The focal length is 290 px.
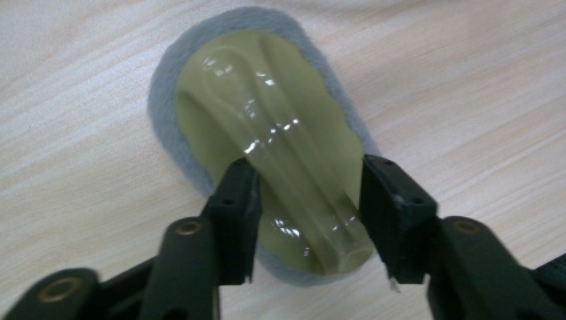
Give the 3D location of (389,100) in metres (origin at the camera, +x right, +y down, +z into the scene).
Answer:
(0.057, -0.032, 0.156)

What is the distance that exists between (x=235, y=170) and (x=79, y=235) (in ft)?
0.357

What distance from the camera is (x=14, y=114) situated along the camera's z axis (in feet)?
0.422

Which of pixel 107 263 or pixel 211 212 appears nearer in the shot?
pixel 211 212

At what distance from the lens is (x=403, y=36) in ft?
0.490

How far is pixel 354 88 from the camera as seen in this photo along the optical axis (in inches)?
5.96

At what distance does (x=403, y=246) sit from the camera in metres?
0.075

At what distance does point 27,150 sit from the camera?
0.436 feet

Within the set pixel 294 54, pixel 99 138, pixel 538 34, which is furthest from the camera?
pixel 538 34

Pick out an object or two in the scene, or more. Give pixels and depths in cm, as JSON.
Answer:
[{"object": "scrubber", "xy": [267, 140], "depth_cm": 9.6}]

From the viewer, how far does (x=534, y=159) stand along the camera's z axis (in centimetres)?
17.8

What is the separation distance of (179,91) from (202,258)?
6.2 centimetres

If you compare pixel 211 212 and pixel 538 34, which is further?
pixel 538 34

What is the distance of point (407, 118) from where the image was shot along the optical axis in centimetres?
15.9

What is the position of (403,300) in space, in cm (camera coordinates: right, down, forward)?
(7.9, 9.2, 18.8)

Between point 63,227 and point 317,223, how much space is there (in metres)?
0.129

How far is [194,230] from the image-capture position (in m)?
0.069
